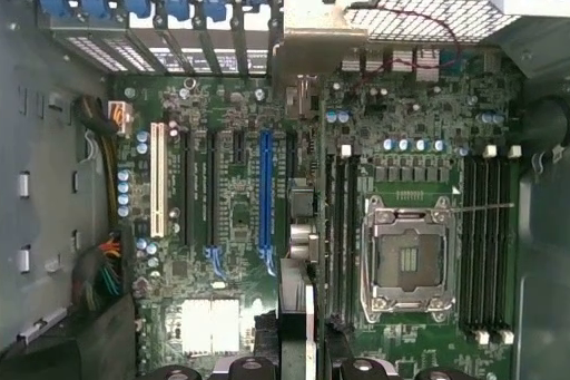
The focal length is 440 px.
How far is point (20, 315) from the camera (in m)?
0.22
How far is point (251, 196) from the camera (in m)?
0.34
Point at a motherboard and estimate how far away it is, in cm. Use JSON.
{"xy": [372, 177], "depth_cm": 34.8}
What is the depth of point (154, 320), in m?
0.34
